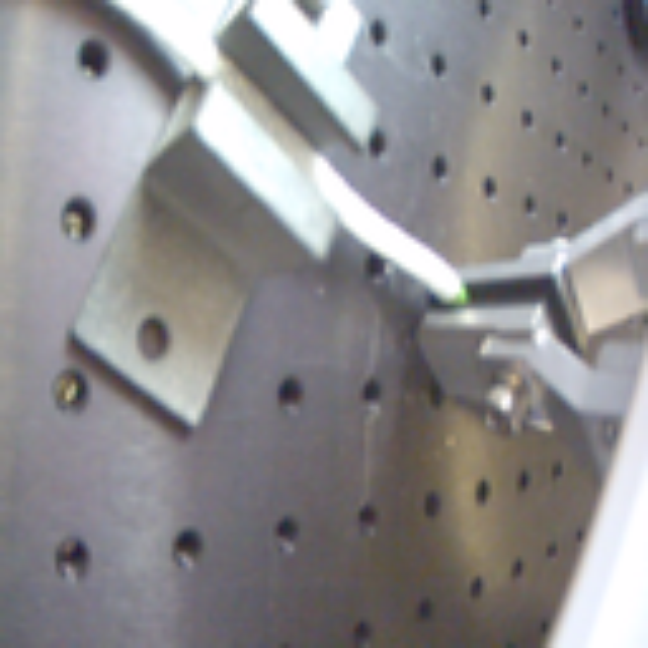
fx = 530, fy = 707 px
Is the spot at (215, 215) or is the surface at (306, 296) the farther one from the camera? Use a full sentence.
Of the spot at (215, 215) and the surface at (306, 296), the one sitting further away is the surface at (306, 296).
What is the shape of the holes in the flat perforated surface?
Small and round
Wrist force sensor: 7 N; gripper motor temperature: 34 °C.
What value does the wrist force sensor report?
7 N
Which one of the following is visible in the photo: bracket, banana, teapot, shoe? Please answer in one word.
Bracket
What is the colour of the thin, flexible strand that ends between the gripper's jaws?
The strand is mostly white.
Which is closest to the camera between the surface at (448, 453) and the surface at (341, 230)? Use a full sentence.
Comparing the surface at (448, 453) and the surface at (341, 230), the smaller distance from the camera belongs to the surface at (341, 230).
